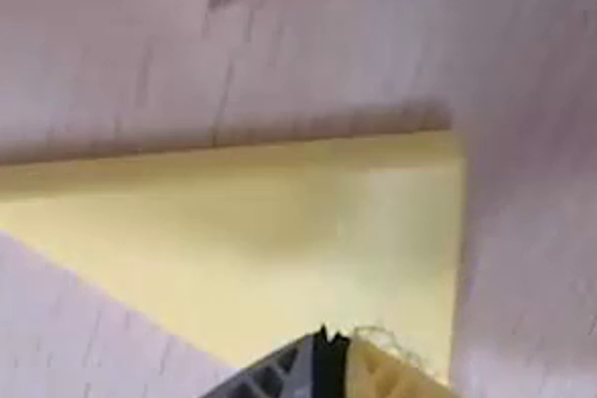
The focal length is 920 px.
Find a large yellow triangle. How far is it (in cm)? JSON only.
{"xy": [273, 228], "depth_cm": 14.0}
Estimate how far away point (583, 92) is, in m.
0.141
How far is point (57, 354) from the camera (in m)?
0.146
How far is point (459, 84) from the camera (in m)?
0.136
